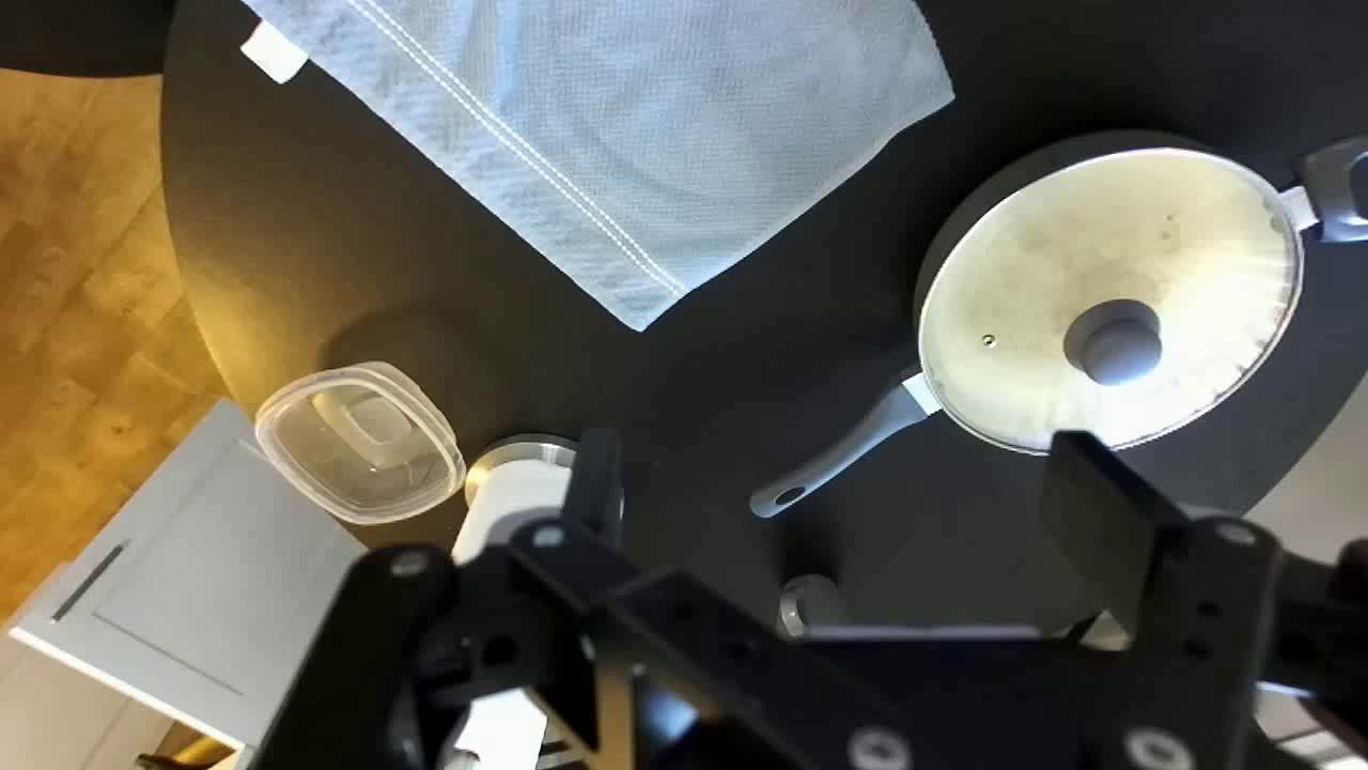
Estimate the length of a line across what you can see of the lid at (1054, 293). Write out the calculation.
Real size ≈ 26.9 cm
Opposite edges: (915, 303), (1302, 278)
Size in pixels = √((1302 − 915)² + (303 − 278)²) = 388 px
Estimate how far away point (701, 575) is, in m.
0.898
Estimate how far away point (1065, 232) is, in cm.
62.1
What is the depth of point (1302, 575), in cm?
11.6
